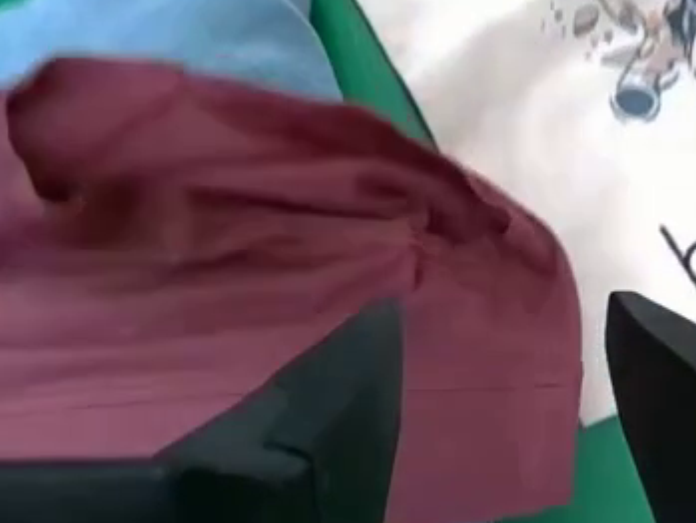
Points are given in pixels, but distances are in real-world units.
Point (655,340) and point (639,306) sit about 0.015 meters from each other.
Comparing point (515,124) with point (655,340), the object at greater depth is point (515,124).
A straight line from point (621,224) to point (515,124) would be 0.063 meters long.
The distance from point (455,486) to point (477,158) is 0.137 meters.
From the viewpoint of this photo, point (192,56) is 0.256 meters away.
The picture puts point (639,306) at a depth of 0.096 meters.
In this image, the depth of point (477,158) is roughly 0.275 meters.
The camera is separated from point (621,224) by 0.255 meters.
